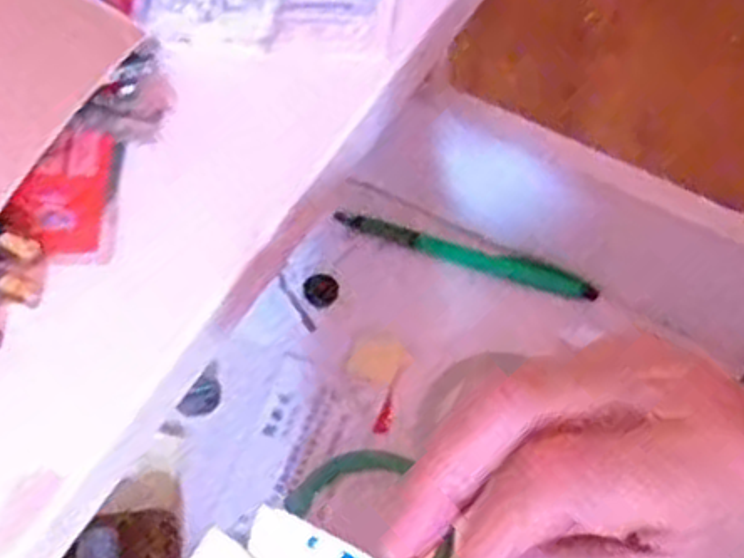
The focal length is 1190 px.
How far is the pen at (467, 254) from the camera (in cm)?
60.0
